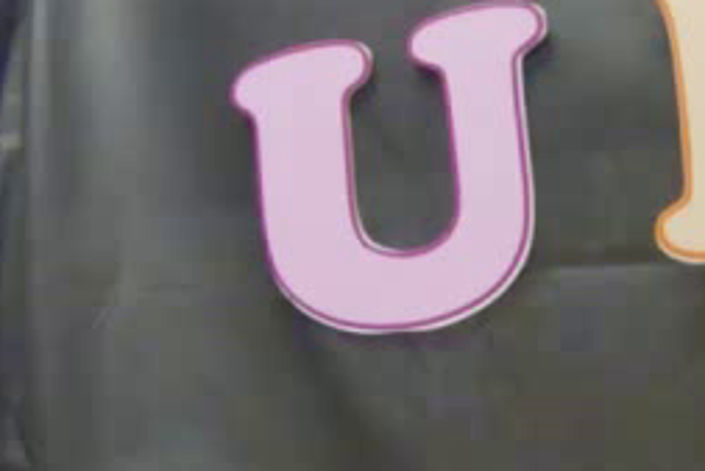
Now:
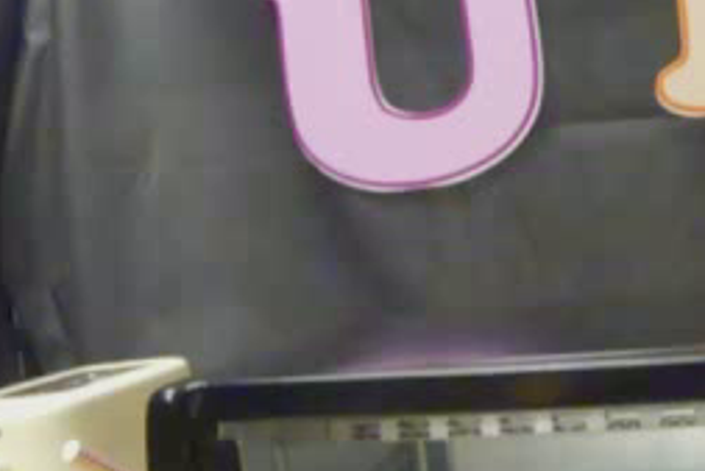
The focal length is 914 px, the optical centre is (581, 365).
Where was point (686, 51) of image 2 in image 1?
[690, 190]
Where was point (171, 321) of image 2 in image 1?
[136, 459]
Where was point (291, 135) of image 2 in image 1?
[267, 267]
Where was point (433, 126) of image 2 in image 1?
[416, 265]
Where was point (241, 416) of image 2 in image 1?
out of view
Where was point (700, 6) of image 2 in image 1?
out of view
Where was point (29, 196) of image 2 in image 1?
out of view
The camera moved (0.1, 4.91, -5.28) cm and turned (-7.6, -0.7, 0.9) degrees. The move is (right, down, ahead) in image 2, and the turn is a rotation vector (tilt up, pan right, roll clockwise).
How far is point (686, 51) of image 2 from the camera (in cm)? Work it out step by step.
Match in image 1: (690, 190)
Lens distortion: too large to triangulate
Depth by eye: about 72.1 cm
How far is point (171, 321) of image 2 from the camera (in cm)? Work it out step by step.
Match in image 1: (136, 459)
Lens distortion: too large to triangulate
Depth by eye: about 85.5 cm
